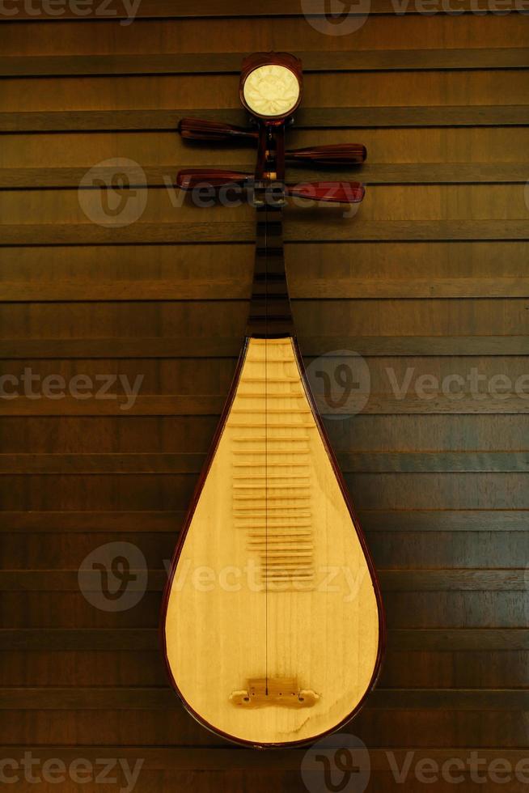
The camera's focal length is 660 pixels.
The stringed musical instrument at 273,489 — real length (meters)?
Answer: I'd put the stringed musical instrument at 273,489 at 1.020 m.
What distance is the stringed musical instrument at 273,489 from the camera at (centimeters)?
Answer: Depth: 97.3 cm.
